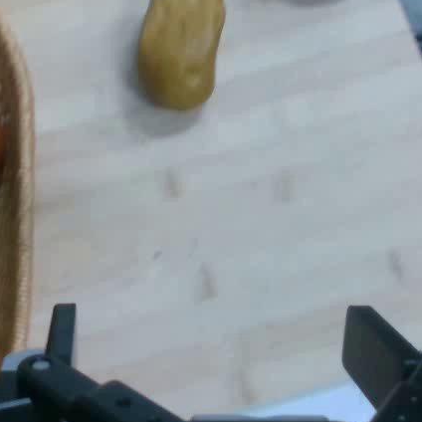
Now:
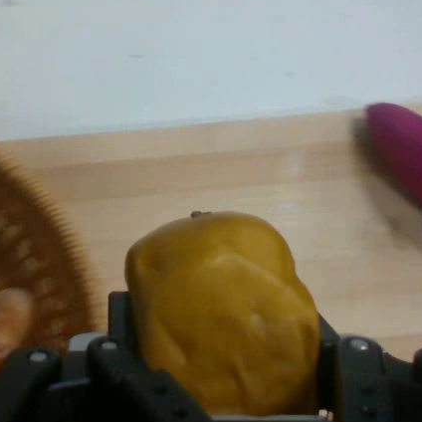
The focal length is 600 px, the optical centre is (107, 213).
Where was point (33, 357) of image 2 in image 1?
on the gripper
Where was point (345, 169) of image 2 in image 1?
out of view
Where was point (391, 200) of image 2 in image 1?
out of view
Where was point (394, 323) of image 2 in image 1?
[266, 59]
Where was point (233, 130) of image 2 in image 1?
out of view
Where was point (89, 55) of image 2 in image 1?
out of view
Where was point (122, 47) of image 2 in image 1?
out of view
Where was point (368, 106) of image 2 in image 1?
out of view
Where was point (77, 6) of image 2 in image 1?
out of view
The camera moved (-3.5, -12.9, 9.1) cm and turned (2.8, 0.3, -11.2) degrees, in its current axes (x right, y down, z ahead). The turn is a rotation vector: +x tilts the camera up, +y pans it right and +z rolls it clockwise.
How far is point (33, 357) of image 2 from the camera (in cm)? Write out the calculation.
Match in image 1: it moves with the camera, so can't triangulate
Estimated depth ~ 13.1 cm
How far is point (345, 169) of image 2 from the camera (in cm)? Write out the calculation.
Match in image 1: out of view, so can't triangulate
Estimated depth ~ 37.3 cm
